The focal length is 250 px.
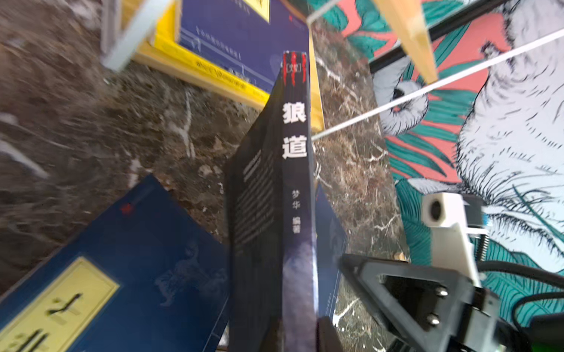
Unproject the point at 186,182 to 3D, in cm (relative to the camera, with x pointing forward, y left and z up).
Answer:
(26.2, 9.6, -0.7)

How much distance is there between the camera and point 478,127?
65.0cm

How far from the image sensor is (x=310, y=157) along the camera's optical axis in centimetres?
10.8

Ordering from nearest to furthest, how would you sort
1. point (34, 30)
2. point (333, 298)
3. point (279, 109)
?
point (279, 109) < point (34, 30) < point (333, 298)

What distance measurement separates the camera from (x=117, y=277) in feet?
0.58

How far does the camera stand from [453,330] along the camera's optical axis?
6.99 inches

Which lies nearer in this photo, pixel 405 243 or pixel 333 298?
pixel 333 298

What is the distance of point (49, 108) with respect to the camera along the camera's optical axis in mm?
202

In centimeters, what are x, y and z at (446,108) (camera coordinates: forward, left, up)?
(70.7, -48.0, 18.4)

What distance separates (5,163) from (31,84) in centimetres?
5.8

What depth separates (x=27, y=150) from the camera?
0.616ft

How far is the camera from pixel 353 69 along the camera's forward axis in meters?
0.68

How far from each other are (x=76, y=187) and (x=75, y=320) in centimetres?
9.1

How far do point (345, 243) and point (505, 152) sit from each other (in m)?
0.52

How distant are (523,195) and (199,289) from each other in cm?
76.1

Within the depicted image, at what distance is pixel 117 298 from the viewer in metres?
0.17

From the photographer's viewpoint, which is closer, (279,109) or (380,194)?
(279,109)

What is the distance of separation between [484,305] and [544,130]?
0.64 metres

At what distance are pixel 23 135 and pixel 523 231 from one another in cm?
87.9

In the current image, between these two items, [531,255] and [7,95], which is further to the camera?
[531,255]

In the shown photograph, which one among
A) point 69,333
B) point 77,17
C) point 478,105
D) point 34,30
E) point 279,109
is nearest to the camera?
point 279,109

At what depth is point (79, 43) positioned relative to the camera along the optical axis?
0.23m

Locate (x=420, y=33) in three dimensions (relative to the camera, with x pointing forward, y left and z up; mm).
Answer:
(271, -152, 145)
